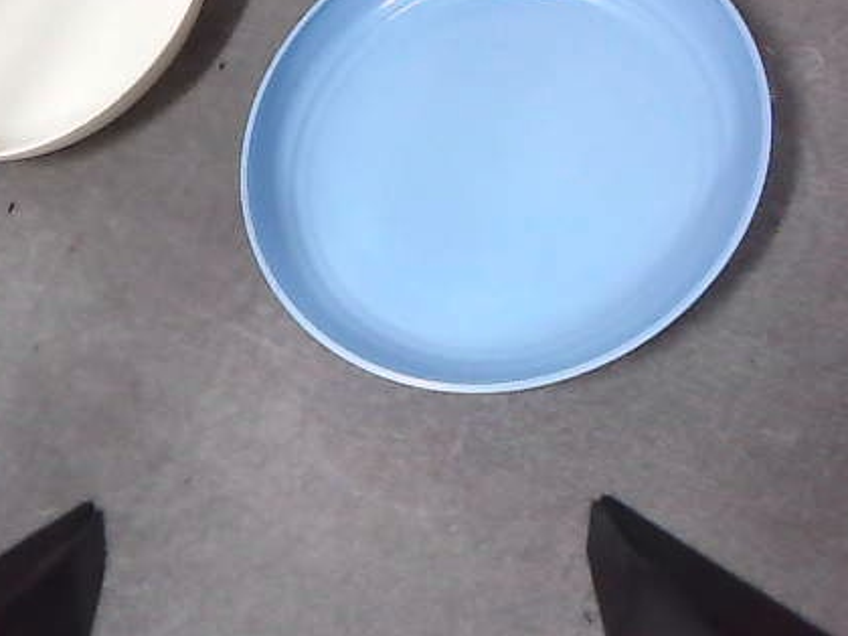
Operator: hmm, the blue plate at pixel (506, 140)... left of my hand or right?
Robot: right
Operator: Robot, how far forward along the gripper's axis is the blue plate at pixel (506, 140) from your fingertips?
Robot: around 0.267 meters
